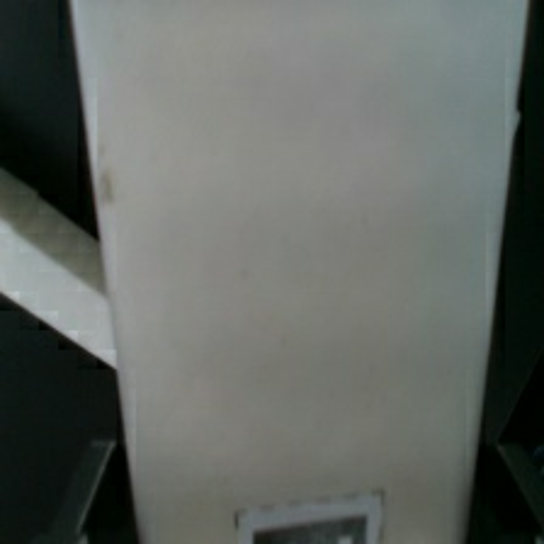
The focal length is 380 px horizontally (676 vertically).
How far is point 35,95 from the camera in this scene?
19.9 cm

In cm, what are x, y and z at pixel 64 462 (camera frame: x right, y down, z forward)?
(-13.7, 7.1, 24.9)

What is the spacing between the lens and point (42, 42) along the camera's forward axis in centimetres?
19.4

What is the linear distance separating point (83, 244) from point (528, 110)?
10.32 inches

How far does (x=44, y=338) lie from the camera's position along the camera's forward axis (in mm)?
229

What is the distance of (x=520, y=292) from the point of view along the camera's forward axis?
26.2 cm

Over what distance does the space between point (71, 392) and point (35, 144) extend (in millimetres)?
87

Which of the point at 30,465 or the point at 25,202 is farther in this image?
the point at 30,465

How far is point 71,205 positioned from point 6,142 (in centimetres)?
3.6

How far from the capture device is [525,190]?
245 millimetres

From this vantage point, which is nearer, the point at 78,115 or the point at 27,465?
the point at 78,115

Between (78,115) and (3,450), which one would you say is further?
(3,450)

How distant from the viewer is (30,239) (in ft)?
0.616

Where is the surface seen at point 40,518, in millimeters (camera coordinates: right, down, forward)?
(-157, 94, 256)

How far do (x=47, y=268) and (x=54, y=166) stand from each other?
0.121 feet

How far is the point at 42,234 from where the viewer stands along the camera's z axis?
7.65 inches

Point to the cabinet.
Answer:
[292, 268]

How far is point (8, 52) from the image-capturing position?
0.634ft
